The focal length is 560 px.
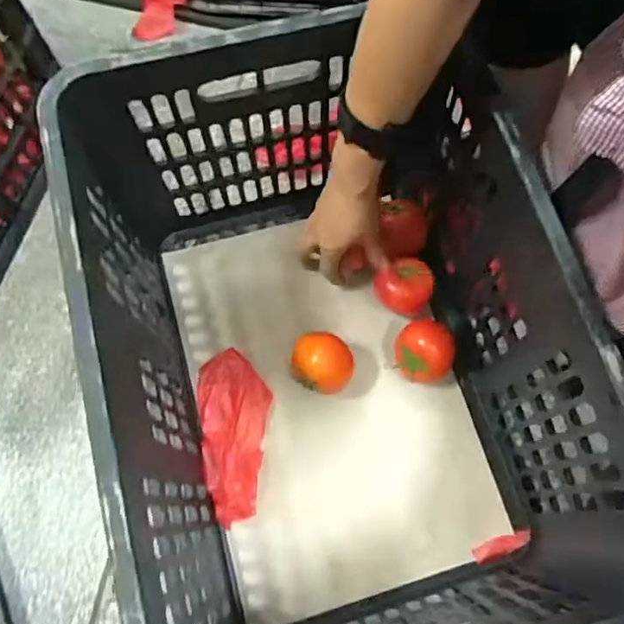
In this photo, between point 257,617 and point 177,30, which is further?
point 177,30

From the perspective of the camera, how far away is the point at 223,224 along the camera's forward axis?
27.29 inches

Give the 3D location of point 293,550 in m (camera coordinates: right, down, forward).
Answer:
(-0.017, 0.247, 0.571)

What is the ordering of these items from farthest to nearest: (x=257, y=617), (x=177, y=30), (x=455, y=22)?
1. (x=177, y=30)
2. (x=257, y=617)
3. (x=455, y=22)

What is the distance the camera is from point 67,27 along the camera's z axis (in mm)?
806

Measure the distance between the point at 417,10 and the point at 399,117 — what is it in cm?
9.6

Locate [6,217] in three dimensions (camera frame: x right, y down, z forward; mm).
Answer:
(-355, -109, 687)

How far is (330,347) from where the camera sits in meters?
0.57

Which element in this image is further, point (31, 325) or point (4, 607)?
point (31, 325)

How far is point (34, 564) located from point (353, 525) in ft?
1.09

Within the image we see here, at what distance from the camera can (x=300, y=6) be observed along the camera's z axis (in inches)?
30.50

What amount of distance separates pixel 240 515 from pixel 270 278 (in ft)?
0.87

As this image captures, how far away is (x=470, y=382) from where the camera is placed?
61.6cm

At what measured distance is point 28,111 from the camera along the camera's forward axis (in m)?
0.68

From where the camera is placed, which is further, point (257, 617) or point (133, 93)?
point (257, 617)

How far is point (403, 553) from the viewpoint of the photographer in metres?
0.57

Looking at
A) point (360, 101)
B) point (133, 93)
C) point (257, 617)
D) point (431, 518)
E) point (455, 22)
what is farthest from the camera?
point (431, 518)

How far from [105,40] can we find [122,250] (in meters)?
0.44

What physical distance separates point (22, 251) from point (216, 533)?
1.357 ft

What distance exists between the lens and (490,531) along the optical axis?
57.4 cm

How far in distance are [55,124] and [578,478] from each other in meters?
0.49

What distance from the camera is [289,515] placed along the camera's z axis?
0.59 metres

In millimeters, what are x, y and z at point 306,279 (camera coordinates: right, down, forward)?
(-4, -36, 658)
